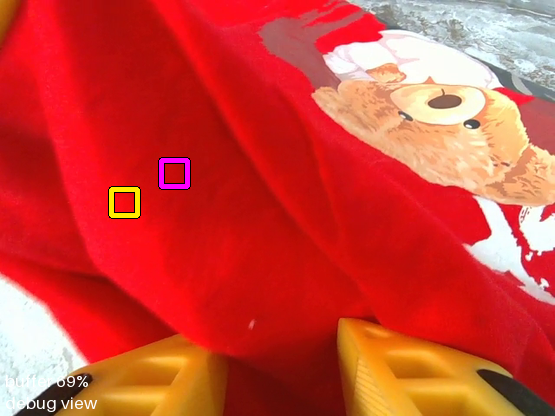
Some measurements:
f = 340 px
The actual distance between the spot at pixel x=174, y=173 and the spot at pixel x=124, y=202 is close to 1.2 centimeters.
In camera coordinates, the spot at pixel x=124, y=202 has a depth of 7.4 centimeters.
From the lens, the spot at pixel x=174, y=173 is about 7.7 centimeters away.
